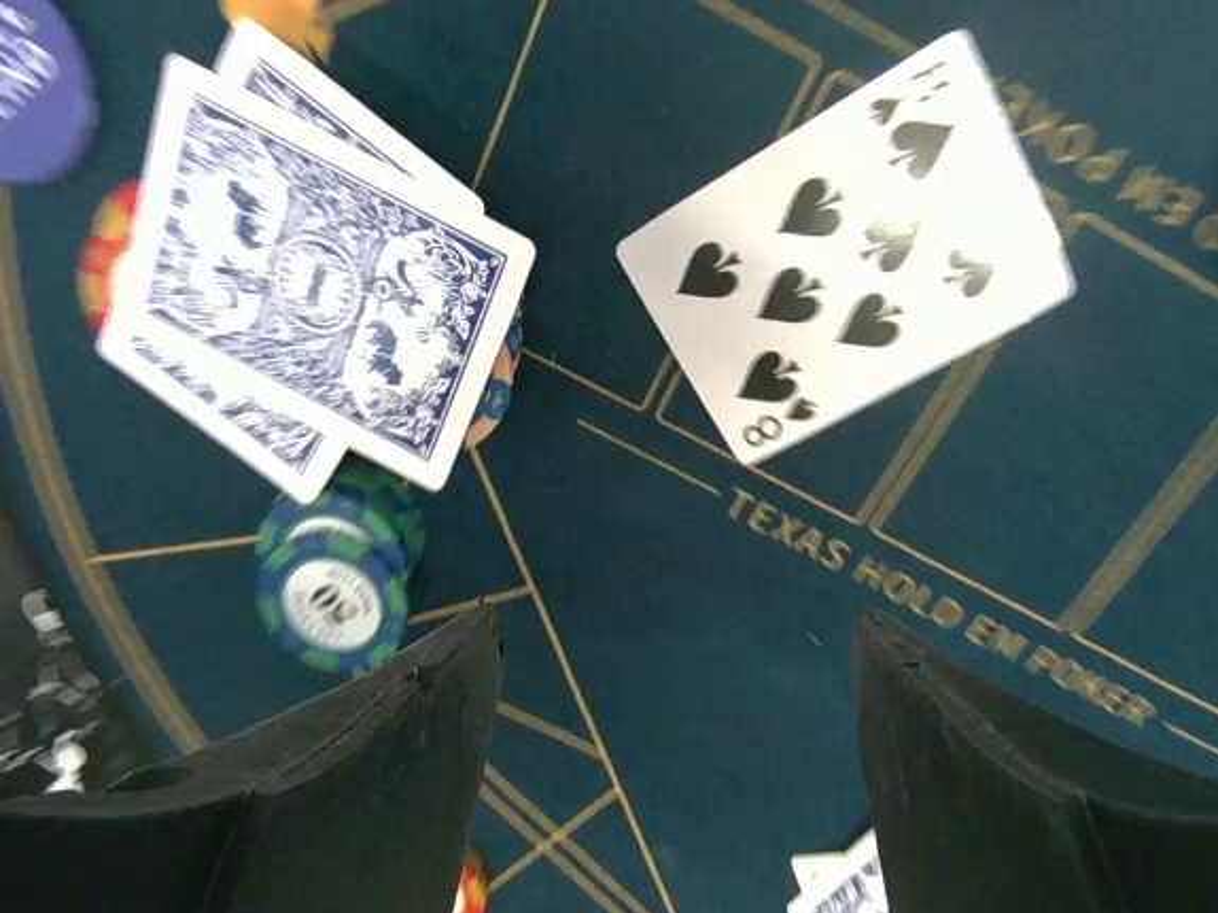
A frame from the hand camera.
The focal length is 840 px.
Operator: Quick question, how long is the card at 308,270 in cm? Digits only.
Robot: 8.8
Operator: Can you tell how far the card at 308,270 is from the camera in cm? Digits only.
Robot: 18.6
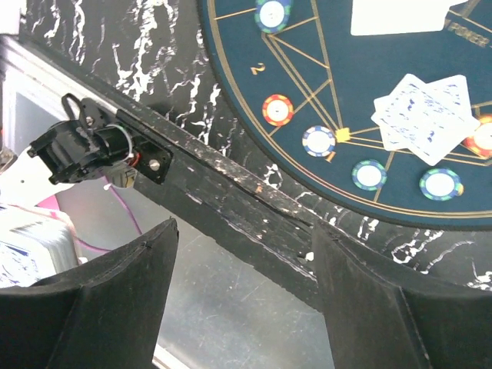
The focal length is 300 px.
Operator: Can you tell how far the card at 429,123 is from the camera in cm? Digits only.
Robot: 33.6
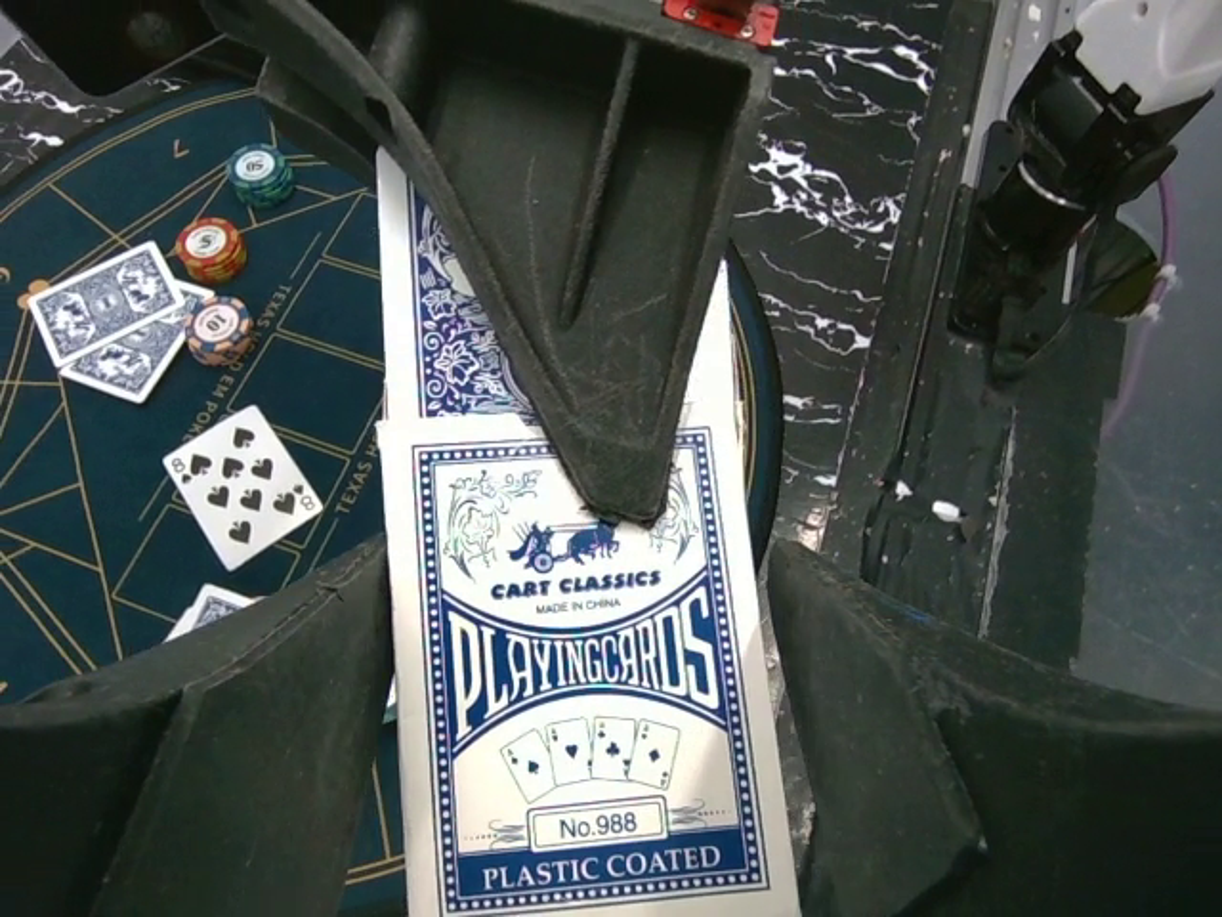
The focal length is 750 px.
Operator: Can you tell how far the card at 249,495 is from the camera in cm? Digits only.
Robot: 44.4
